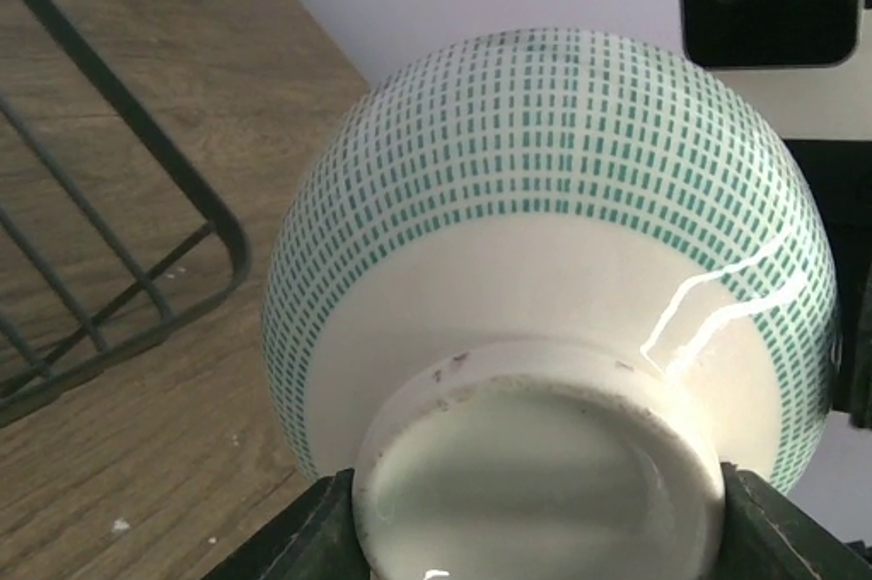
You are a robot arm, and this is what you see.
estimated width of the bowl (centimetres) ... 8.6
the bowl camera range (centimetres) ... 8.8
